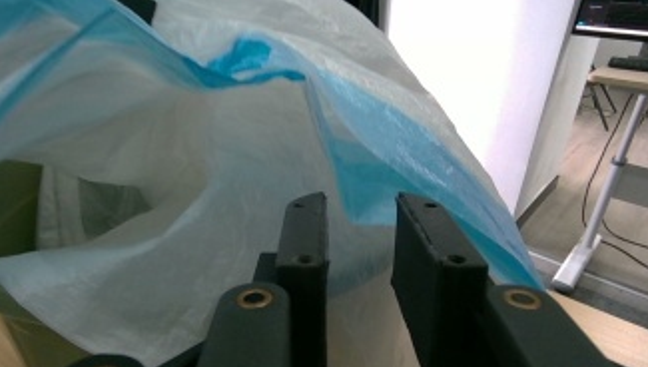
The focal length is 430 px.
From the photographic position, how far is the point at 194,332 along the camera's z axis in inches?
4.92

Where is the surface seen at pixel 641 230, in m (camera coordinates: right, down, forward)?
(1.448, 0.214, 1.958)

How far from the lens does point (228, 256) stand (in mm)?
138

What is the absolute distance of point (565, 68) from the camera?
1652 millimetres

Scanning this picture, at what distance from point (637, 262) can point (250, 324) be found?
2.100 meters

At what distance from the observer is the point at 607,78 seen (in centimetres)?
124.8

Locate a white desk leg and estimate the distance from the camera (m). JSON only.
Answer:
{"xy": [603, 202], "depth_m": 1.632}

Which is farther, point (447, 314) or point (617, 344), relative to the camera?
point (617, 344)

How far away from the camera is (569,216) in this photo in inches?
80.03

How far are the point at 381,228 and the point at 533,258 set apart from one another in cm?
176.9

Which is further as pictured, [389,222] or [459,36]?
[459,36]

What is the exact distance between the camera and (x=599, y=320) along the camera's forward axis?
427mm

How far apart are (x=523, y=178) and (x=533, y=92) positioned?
0.333 meters

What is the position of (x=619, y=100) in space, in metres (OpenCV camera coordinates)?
(3.024, -0.847, 4.460)

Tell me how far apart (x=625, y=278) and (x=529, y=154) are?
23.04 inches

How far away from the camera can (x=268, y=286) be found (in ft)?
0.225

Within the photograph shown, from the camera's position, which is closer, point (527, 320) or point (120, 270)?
point (527, 320)

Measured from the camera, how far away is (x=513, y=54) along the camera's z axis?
1605 mm
